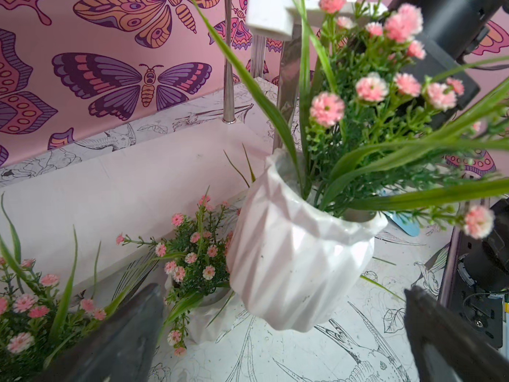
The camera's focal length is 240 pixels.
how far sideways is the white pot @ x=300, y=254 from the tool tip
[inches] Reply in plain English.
To line the gripper up with the white pot @ x=300, y=254, it needs to move 0.3 in right.
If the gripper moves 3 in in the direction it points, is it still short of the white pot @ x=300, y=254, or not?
No
